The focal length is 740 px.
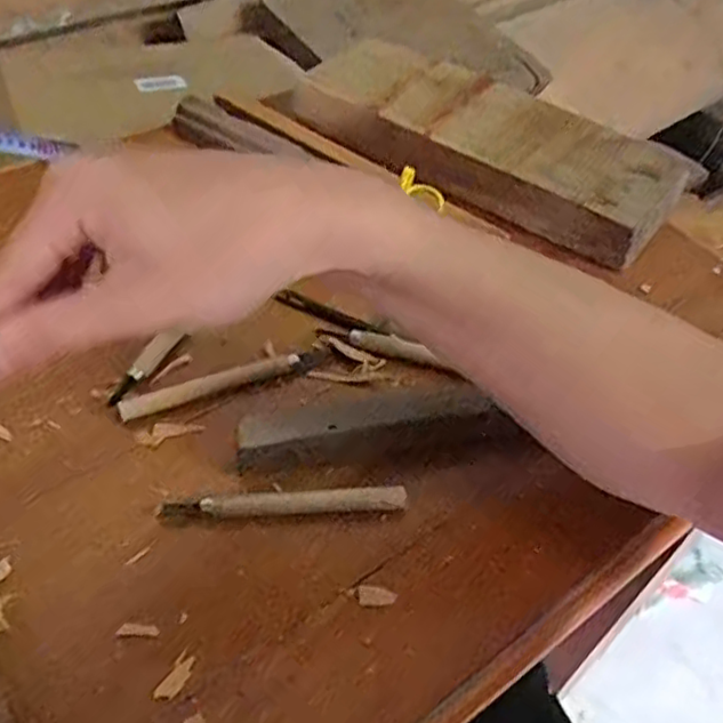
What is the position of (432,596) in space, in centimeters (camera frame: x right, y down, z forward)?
(3.5, 11.5, 36.1)

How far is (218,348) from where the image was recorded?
1.495 ft

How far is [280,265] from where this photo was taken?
259 mm

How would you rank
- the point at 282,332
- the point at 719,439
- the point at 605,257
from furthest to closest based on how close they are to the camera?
1. the point at 605,257
2. the point at 282,332
3. the point at 719,439

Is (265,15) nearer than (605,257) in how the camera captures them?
No

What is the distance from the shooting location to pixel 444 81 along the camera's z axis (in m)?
0.619

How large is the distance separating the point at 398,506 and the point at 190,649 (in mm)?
120

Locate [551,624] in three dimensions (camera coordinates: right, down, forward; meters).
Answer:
(0.093, 0.129, 0.362)

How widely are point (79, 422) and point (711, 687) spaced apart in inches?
37.85

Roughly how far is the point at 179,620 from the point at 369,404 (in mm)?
144

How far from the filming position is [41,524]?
0.369 m

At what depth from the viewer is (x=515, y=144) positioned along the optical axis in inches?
22.64

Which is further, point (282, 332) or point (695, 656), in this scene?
point (695, 656)

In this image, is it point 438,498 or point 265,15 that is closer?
point 438,498

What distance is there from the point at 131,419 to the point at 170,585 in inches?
4.04

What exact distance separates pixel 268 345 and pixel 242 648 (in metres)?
0.184

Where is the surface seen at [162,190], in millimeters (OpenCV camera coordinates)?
(-66, -57, 246)

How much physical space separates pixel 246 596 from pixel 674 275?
1.165ft

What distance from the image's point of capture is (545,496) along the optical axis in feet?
1.273

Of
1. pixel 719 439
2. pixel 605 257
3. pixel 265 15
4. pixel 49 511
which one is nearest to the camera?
pixel 719 439

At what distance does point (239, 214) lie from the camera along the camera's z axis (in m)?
0.253

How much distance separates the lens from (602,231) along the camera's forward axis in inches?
20.16

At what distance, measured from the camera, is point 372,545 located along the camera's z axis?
37.0cm
